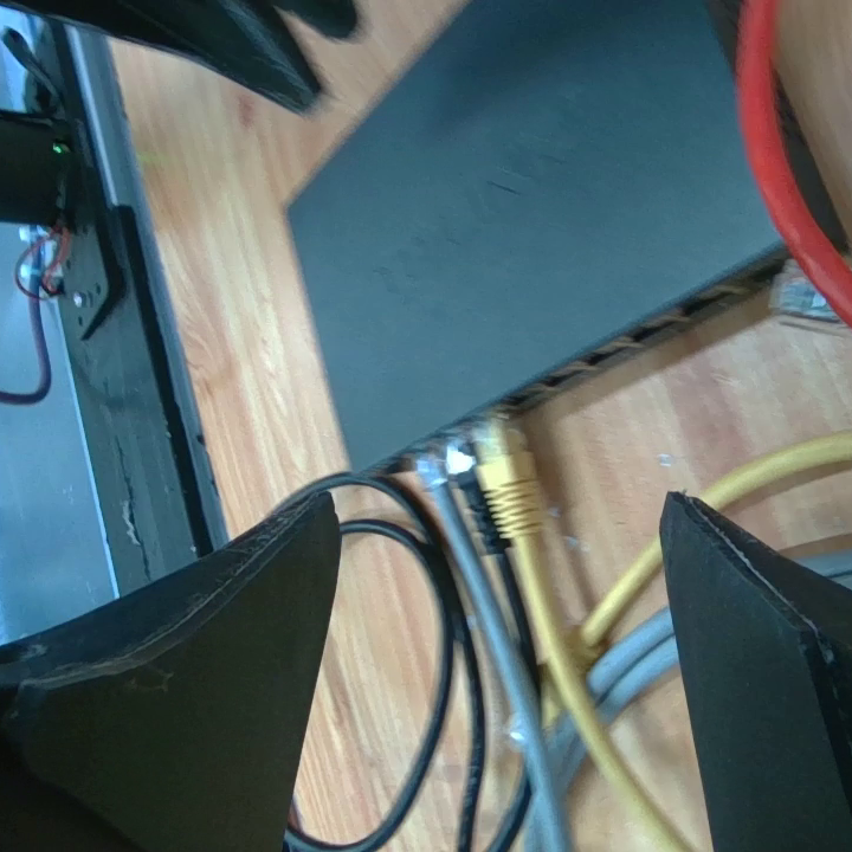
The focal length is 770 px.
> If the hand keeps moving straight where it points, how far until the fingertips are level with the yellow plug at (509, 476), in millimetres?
39
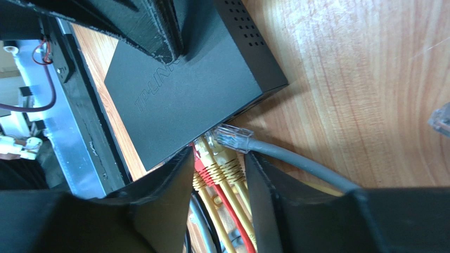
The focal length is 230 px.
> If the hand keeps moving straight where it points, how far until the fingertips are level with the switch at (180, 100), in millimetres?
20
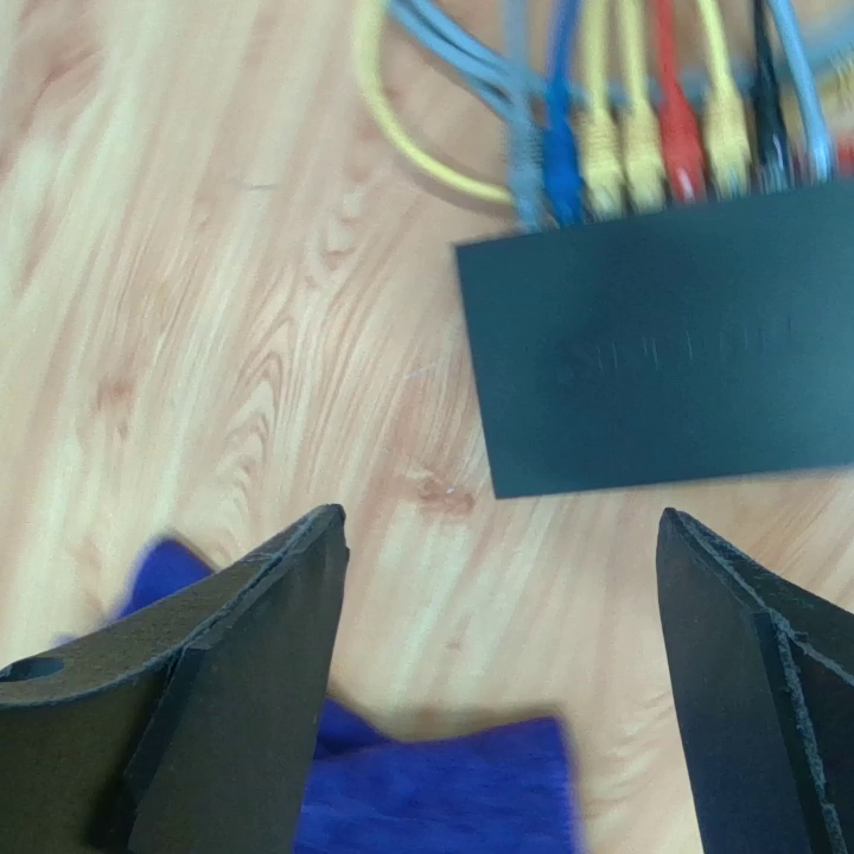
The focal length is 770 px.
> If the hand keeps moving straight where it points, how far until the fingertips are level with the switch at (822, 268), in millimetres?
127
